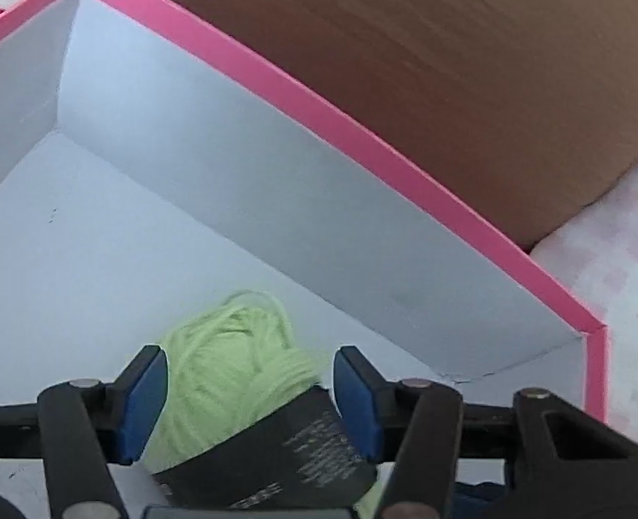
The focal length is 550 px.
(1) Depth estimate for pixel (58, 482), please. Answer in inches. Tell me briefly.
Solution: Pixel (58, 482) lies at roughly 2.6in from the camera.
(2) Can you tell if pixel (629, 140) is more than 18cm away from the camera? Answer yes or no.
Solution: yes
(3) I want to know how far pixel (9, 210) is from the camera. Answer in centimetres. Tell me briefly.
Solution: The z-distance from the camera to pixel (9, 210) is 22.3cm.
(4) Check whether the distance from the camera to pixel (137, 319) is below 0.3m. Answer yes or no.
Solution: yes
